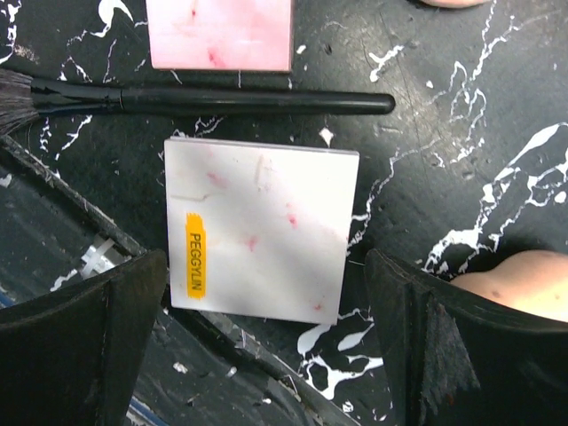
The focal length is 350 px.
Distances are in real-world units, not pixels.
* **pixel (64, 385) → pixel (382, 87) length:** 13.6 centimetres
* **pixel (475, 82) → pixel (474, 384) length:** 10.9 centimetres
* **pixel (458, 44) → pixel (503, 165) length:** 5.0 centimetres
